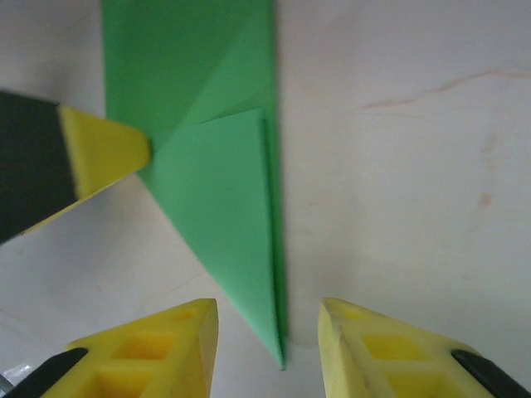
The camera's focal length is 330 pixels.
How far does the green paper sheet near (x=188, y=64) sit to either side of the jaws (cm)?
3.4 centimeters left, roughly.
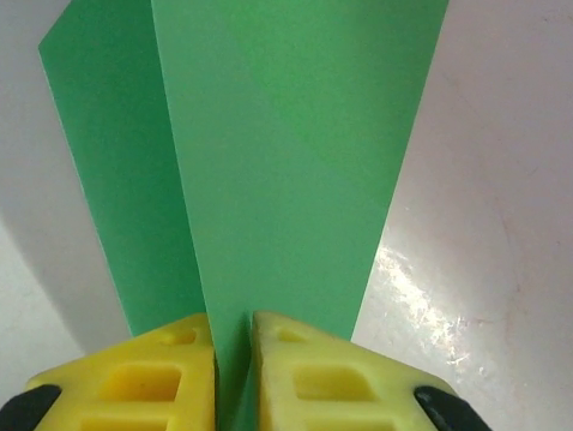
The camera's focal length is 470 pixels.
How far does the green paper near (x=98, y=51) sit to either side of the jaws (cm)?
3.6 centimeters left, roughly.
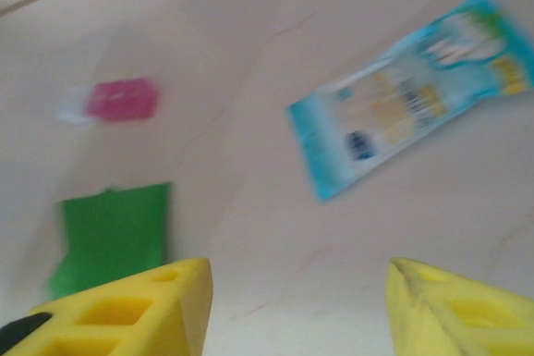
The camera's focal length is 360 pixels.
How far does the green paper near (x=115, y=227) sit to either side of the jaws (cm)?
15.9 centimeters left, roughly.
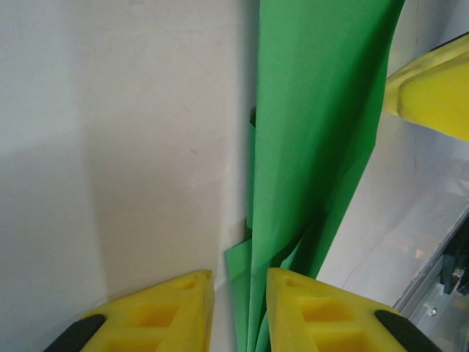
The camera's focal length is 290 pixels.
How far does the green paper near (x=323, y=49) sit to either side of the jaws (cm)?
2.8 centimeters right, roughly.
